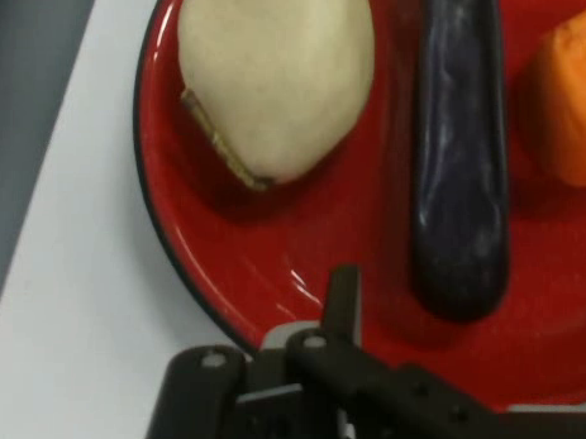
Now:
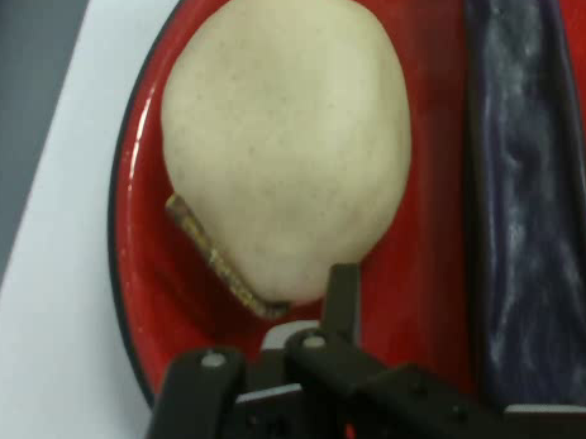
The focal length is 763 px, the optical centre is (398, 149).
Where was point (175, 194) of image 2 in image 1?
[187, 89]
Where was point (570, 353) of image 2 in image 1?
[478, 218]
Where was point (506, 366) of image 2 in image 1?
[430, 227]
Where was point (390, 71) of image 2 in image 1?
[358, 4]
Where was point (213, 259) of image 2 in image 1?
[215, 141]
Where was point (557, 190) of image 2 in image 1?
[479, 101]
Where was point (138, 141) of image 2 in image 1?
[158, 47]
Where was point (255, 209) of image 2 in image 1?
[248, 102]
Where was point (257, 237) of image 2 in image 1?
[249, 124]
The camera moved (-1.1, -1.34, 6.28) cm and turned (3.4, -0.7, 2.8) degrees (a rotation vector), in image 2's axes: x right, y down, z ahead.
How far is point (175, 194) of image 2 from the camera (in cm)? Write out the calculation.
Match in image 1: (187, 89)
Lens distortion: small
Corrected for the turn = (187, 89) rotated by (-3.4, 0.7, -2.8) degrees = (196, 145)
Parallax in y = 145 - 194 = -49 px
Pixels from centre = 145 - 149 = -4 px
Depth = (focal length * move down - pixels from centre * move ahead) / parallax = (763 * (-1.34) - (-4) * 6.28) / (-49) = (-1022.42 - (-25.12)) / (-49) = -997.3 / (-49) = 20.4 cm
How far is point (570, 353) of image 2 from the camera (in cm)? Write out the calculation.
Match in image 1: (478, 218)
Lens distortion: small
Corrected for the turn = (478, 218) rotated by (-3.4, 0.7, -2.8) degrees = (492, 260)
Parallax in y = 260 - 353 = -93 px
Pixels from centre = 260 - 149 = 111 px
Depth = (focal length * move down - pixels from centre * move ahead) / parallax = (763 * (-1.34) - 111 * 6.28) / (-93) = (-1022.42 - 697.08) / (-93) = -1719.5 / (-93) = 18.5 cm
